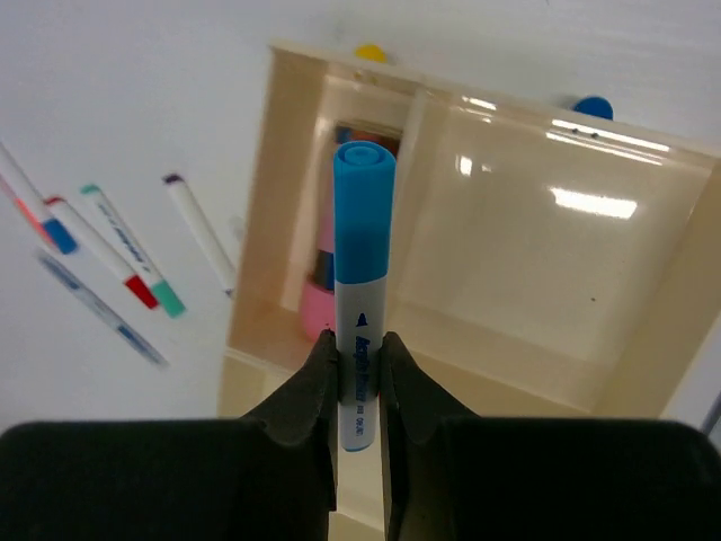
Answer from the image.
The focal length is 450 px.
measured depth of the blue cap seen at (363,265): 10.1 cm
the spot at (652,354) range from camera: 22.9 cm
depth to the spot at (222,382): 26.0 cm
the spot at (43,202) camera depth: 36.4 cm
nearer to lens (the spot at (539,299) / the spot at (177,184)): The spot at (539,299)
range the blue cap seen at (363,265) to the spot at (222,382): 19.2 cm
